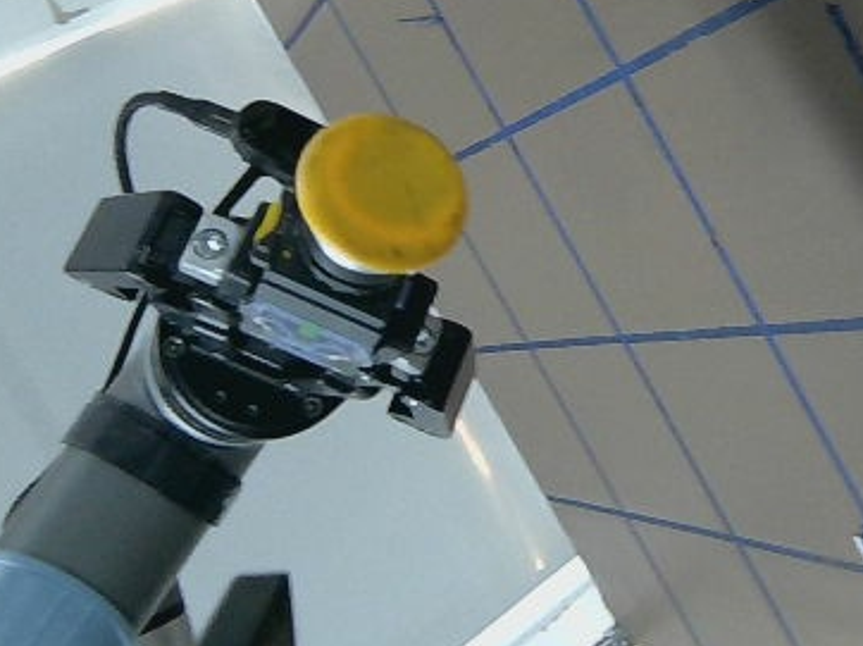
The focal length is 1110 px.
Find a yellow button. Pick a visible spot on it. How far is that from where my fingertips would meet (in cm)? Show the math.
Where the fingertips would meet: pixel (625, 592), depth ≈ 16.0 cm
Yellow button: pixel (377, 182), depth ≈ 27.2 cm
Forward = object depth − fingertip depth = 27.2 − 16.0 = 11.2 cm
Right of the fingertips ≈ -5.2 cm
Down from the fingertips ≈ -6.0 cm
Distance = √(forward² + right² + down²) = √(11.2² + (-5.2)² + (-6.0)²) = 13.7 cm
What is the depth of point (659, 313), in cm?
103.0
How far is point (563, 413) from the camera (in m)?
1.340
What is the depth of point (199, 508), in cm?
48.8
